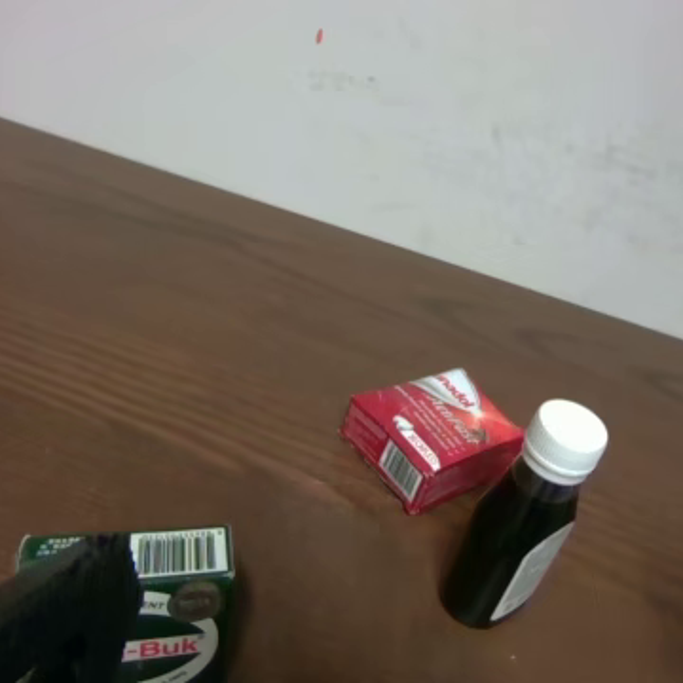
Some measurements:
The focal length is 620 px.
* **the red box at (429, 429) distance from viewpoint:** 13 inches.
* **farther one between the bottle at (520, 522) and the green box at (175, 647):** The bottle.
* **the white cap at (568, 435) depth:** 10 inches.
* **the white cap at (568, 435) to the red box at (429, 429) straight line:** 4 inches.
